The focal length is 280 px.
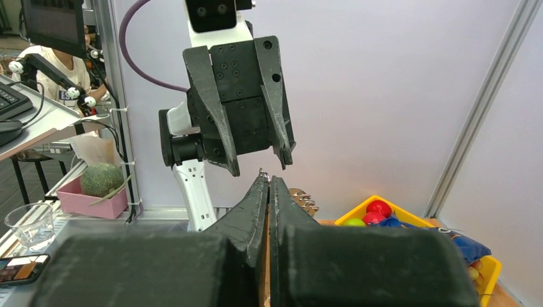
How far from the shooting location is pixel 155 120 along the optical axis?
73.6cm

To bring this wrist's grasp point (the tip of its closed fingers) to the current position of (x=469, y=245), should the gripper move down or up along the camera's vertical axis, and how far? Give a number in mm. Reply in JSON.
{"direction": "down", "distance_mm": 210}

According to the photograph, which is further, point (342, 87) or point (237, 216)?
point (342, 87)

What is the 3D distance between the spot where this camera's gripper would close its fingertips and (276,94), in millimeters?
92

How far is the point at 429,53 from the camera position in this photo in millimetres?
739

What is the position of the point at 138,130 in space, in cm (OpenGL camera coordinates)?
(-35.3, 5.7, -74.2)

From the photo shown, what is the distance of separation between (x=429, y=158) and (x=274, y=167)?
518 millimetres

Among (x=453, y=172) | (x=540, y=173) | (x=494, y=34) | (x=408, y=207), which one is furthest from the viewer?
(x=408, y=207)

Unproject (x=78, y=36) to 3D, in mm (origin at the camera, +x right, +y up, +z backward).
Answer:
(-336, 203, -479)

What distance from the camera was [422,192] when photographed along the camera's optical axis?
96.3 cm

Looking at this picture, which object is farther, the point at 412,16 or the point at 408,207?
the point at 408,207

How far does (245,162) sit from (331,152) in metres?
0.266

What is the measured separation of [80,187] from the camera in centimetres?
83.2

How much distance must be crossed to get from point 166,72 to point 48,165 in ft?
5.284

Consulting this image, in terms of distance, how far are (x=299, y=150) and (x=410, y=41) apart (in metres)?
0.417

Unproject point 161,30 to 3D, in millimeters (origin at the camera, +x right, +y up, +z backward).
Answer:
(-250, 284, -637)

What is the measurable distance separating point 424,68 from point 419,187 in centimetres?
41.8

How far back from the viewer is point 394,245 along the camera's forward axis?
3.3 cm

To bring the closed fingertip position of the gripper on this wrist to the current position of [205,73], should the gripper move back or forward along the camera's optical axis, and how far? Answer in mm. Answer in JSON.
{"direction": "forward", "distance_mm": 74}

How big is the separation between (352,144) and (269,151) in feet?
0.846

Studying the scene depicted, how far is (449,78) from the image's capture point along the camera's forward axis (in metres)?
0.777

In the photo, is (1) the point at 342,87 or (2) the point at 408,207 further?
(2) the point at 408,207

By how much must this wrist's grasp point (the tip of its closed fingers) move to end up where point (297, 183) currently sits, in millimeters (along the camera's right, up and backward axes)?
(99, -85, -740)

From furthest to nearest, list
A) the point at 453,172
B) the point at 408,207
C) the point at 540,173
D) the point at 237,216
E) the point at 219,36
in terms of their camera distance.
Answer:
the point at 408,207
the point at 453,172
the point at 540,173
the point at 219,36
the point at 237,216

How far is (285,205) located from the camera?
100 millimetres

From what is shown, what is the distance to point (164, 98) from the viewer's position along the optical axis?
2.334 feet

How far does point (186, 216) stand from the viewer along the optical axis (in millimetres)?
850
